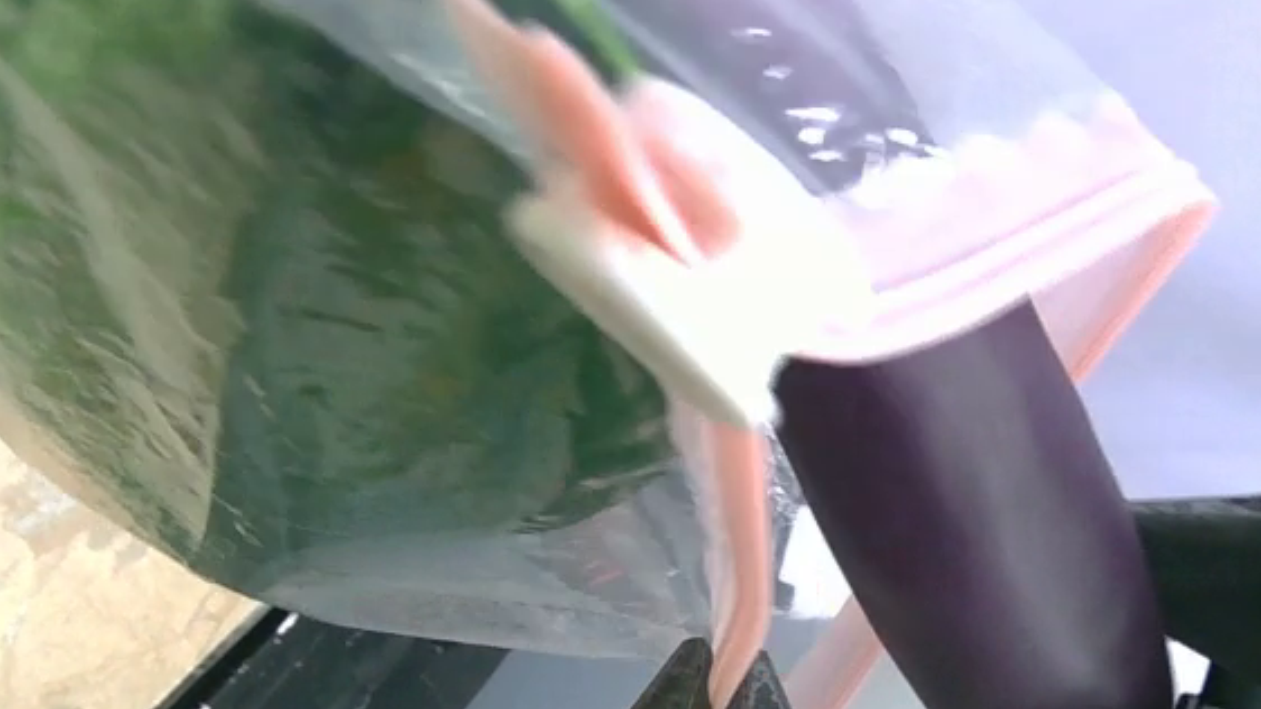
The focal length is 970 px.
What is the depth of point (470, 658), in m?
0.485
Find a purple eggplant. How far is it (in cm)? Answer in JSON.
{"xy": [970, 510], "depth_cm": 15.0}
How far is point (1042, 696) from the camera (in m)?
0.159
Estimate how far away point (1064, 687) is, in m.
0.159
